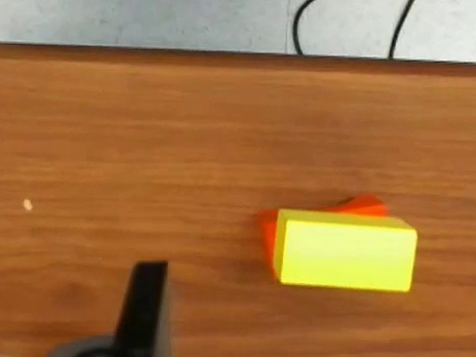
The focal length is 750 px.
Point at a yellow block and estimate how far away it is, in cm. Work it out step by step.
Pixel: (339, 249)
Edge pixels: (275, 245), (415, 257)
Apparent span = √((415 - 275)² + (257 - 245)²) = 141 px
Physical span ≈ 6.7 cm
Distance = focal length × physical span / apparent span = 750 × 6.7 / 141 = 35.6 cm
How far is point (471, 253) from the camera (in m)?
0.410
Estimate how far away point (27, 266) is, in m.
0.389
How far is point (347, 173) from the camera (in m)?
0.396
